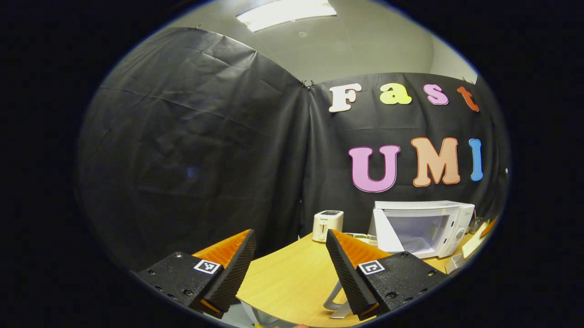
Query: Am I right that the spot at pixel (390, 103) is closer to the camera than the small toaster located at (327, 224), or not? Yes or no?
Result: No
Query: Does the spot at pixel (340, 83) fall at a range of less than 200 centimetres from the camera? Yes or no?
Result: Yes
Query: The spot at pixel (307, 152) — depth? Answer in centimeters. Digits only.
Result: 99.0
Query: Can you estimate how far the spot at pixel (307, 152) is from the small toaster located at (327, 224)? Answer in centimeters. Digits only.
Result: 57.1
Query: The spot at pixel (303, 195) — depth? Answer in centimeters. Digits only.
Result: 93.3
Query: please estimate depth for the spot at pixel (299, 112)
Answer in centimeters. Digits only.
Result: 100.3
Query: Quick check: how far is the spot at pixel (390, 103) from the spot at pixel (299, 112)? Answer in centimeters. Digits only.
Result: 66.2
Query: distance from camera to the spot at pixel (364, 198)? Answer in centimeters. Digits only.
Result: 73.2
